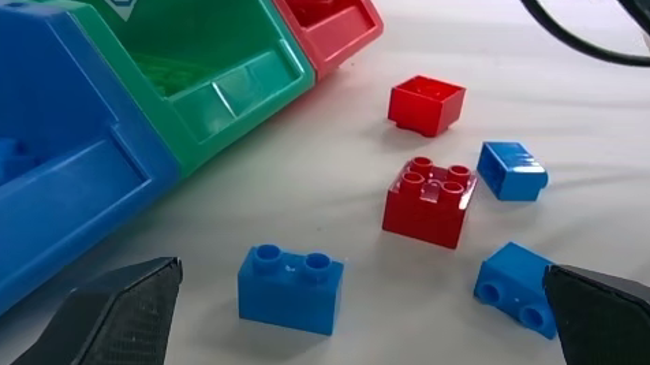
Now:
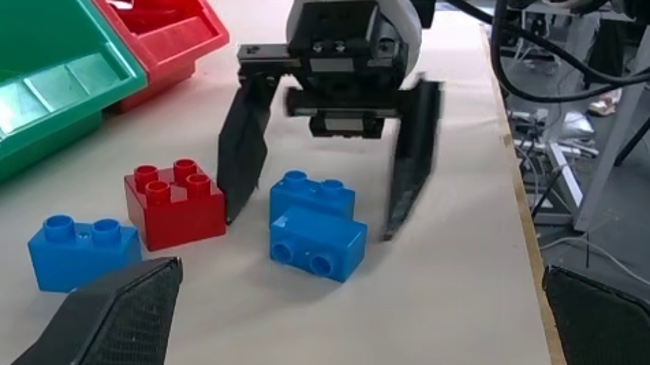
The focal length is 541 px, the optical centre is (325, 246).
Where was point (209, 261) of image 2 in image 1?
[404, 297]
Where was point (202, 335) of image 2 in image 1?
out of view
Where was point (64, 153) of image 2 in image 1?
[232, 153]
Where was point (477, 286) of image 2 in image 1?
out of view
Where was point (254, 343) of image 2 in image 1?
out of view
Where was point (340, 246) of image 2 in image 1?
hidden
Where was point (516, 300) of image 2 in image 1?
out of view
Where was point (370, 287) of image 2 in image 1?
hidden
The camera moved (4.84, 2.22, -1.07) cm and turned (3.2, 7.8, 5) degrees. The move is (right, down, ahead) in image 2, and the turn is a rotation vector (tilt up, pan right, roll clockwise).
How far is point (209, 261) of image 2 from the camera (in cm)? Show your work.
Match in image 1: (404, 297)
Lens distortion: small
Corrected for the turn = (404, 297) rotated by (-3.2, -7.8, -5) degrees = (336, 323)
Disparity in x = 336 - 209 = 127 px
Pixels from centre = 336 - 325 = 11 px
Depth = (focal length * move right - pixels from centre * move ahead) / disparity = (541 * 4.84 - 11 * (-1.07)) / 127 = (2618.44 - (-11.77)) / 127 = 2630.21 / 127 = 20.7 cm
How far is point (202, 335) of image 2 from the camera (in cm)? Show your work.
Match in image 1: out of view, so can't triangulate
Depth ~ 17.3 cm
